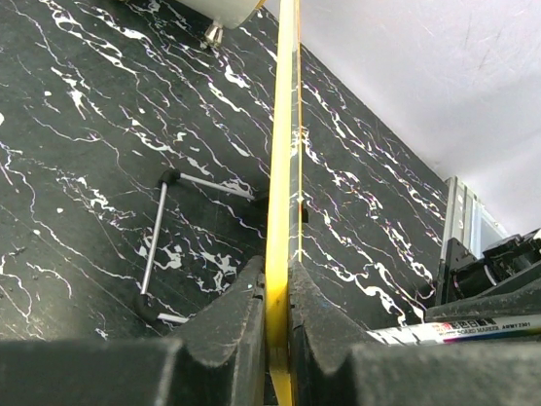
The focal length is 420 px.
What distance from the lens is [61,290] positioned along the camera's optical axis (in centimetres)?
31.2

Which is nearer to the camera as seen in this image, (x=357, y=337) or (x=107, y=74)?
(x=357, y=337)

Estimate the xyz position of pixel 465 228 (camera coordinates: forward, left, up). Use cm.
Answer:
(75.3, -35.7, -4.7)

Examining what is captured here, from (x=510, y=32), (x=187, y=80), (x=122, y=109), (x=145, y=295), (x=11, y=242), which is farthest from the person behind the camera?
(x=510, y=32)

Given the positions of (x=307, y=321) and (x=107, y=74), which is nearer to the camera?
(x=307, y=321)

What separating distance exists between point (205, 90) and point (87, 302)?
31.3 centimetres

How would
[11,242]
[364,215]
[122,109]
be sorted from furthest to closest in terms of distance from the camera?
[364,215] > [122,109] > [11,242]

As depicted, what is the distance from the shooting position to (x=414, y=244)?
63.0 cm

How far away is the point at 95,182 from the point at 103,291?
0.335 ft

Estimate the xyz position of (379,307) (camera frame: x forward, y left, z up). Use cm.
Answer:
(50.8, -13.5, -12.8)

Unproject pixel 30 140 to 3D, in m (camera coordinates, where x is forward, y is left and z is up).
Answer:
(0.362, 0.203, 0.053)

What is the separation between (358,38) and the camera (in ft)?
2.488

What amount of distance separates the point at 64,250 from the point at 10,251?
1.44 inches

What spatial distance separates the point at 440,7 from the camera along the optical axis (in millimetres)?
684

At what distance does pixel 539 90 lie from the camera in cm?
69.6

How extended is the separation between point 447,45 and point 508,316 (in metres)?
0.639

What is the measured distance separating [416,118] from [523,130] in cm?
18.8

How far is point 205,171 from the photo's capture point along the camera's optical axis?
0.460 metres

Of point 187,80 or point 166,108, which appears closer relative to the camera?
point 166,108

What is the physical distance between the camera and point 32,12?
0.439 m

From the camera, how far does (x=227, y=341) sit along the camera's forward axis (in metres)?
0.076

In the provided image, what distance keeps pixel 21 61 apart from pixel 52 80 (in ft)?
0.095

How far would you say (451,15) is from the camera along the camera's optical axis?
68.3 cm
